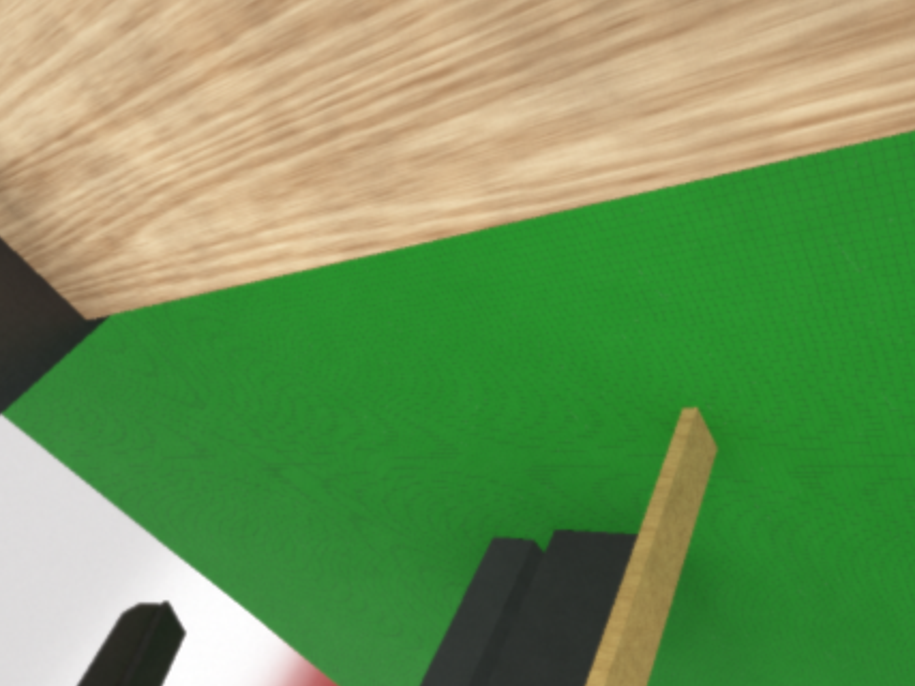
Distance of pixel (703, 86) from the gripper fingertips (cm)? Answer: 27.3 centimeters
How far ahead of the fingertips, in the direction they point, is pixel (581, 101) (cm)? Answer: 28.8 centimeters
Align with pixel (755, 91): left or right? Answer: Right
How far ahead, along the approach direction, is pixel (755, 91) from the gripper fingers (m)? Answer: 0.259 meters
